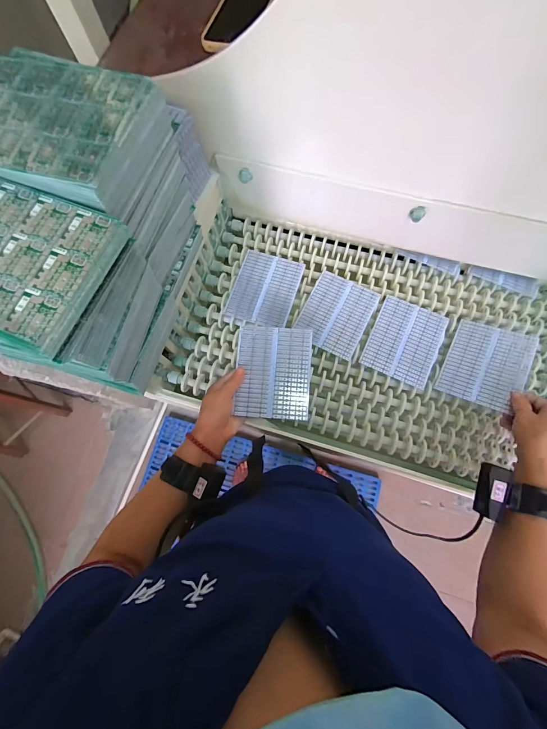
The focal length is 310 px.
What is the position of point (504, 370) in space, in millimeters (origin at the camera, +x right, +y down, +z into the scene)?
(386, 11, 525)

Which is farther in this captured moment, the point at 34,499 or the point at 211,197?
the point at 34,499

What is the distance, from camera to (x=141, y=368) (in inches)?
17.09

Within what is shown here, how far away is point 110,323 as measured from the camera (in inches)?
13.62

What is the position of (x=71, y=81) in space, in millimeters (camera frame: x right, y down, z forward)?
(-210, -294, 325)

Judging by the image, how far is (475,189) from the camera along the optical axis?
56.7 centimetres

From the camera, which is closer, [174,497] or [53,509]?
[174,497]

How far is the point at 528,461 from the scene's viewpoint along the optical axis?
425 millimetres

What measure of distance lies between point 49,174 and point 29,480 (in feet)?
4.923

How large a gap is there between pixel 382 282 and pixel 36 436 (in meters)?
1.564

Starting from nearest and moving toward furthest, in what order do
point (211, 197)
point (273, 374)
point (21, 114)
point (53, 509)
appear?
point (21, 114), point (273, 374), point (211, 197), point (53, 509)

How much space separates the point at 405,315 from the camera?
57.7 cm

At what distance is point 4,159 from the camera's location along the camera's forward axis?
11.83 inches

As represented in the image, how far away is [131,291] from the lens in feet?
1.208

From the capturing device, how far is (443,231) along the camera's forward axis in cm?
57.4

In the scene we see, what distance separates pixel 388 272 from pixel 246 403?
38.9 centimetres

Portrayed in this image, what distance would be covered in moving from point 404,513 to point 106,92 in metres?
1.508

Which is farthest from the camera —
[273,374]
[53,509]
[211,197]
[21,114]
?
[53,509]

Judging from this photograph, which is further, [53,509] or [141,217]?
[53,509]

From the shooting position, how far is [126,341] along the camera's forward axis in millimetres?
380

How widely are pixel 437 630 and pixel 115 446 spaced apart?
139.7cm

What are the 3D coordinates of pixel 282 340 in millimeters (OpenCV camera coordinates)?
(15, -40, 512)

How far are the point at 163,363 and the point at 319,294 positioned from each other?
0.317 metres
